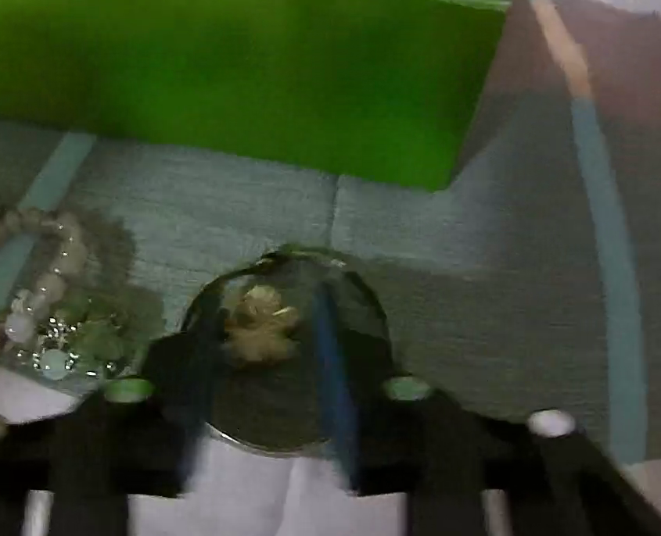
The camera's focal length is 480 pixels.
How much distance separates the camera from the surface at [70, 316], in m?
Approximately 0.125 meters
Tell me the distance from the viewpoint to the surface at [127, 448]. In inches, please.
Approximately 2.7 inches
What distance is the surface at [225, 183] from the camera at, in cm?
Approximately 15.7 centimeters
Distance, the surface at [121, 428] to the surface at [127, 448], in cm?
Approximately 0.4 centimeters
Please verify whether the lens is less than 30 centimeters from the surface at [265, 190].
Yes
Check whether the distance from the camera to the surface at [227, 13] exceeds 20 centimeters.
No
